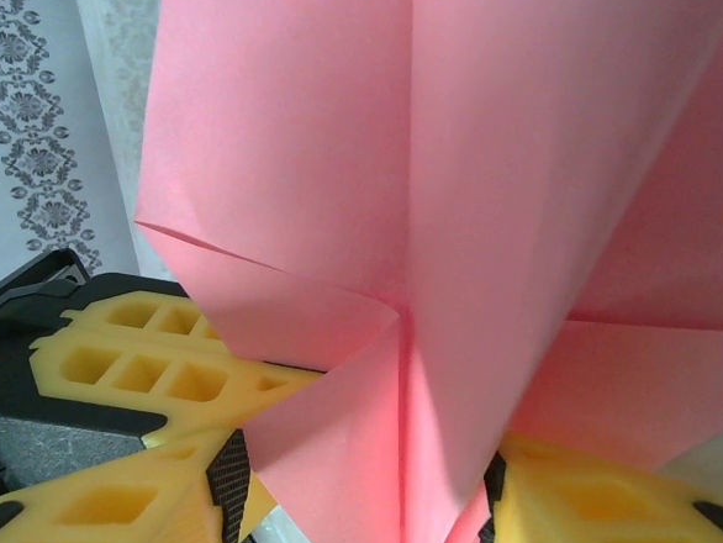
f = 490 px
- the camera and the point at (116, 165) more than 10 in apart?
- Yep
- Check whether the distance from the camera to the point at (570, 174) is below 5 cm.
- Nope
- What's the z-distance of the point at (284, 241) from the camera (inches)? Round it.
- 4 in
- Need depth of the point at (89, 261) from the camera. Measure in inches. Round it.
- 23 in
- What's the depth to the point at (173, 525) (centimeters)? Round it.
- 6 cm
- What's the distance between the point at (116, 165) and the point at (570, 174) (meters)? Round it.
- 0.55 m
